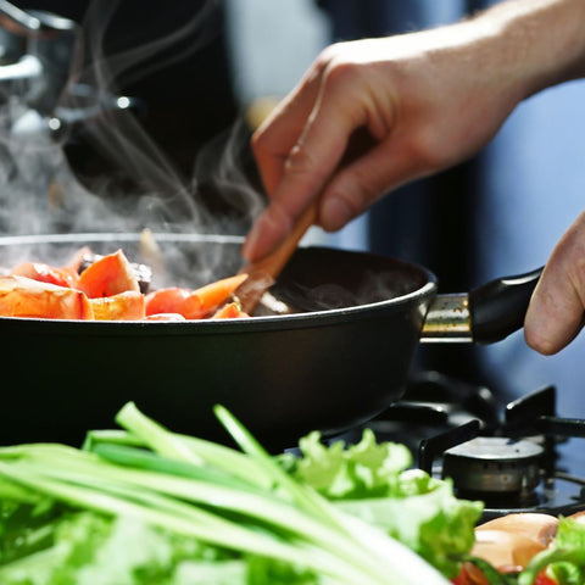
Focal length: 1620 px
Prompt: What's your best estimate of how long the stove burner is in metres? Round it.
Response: Around 0.06 m.

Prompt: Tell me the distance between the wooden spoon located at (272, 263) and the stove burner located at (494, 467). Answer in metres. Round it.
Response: Around 0.24 m.

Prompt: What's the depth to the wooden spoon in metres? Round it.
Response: Around 1.09 m.

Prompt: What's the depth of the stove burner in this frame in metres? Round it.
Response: Around 0.93 m.

